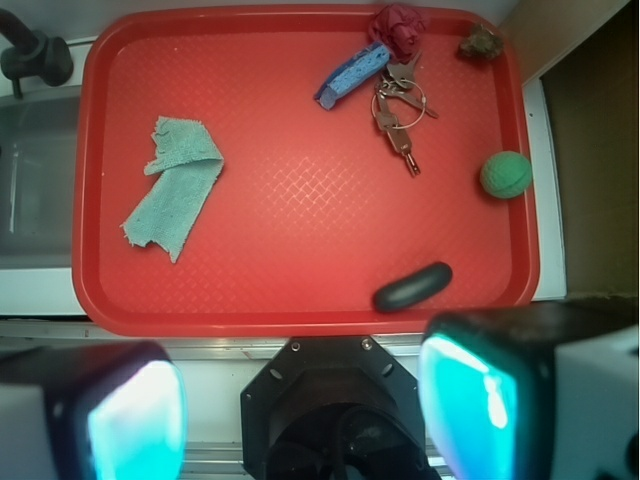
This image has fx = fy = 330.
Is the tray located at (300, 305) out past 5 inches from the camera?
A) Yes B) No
A
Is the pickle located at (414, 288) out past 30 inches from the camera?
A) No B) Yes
A
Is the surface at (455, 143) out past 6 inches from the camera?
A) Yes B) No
A
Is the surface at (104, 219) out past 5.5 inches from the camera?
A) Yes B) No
A
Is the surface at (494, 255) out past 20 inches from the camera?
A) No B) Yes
A
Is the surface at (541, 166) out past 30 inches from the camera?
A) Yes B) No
B
